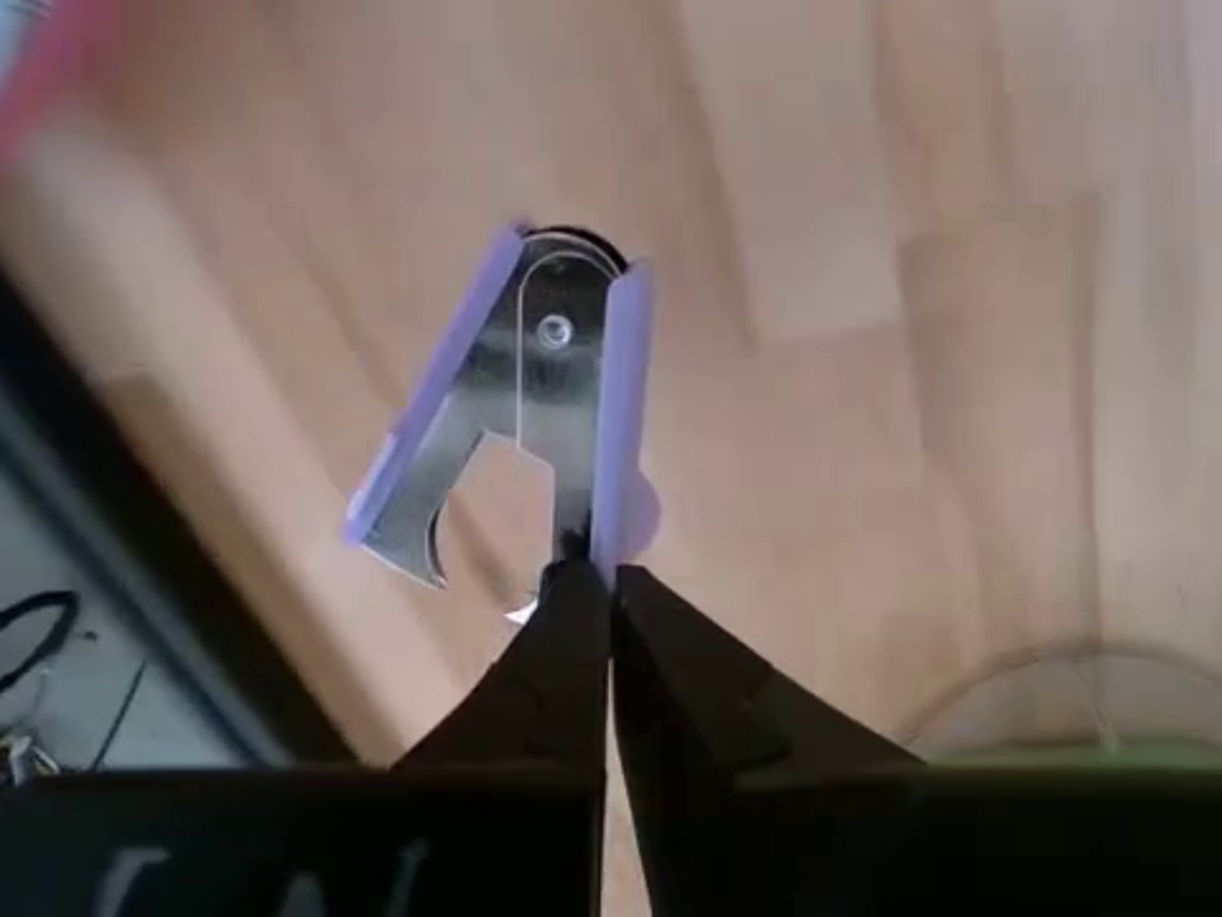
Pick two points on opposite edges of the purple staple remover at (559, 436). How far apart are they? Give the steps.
Physical span ≈ 3.4 cm
Edge pixels: (428, 364), (647, 484)
Span in pixels = √((647 − 428)² + (484 − 364)²) = 250 px
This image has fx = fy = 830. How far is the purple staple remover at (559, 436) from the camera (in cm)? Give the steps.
Depth = focal length × physical span / span in pixels = 830 × 3.4 / 250 = 11.3 cm
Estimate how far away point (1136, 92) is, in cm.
10.5
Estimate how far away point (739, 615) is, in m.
0.170
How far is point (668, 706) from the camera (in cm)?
7.4
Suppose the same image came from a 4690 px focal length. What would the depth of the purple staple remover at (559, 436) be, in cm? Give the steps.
Depth = focal length × physical span / span in pixels = 4690 × 3.4 / 250 = 63.8 cm
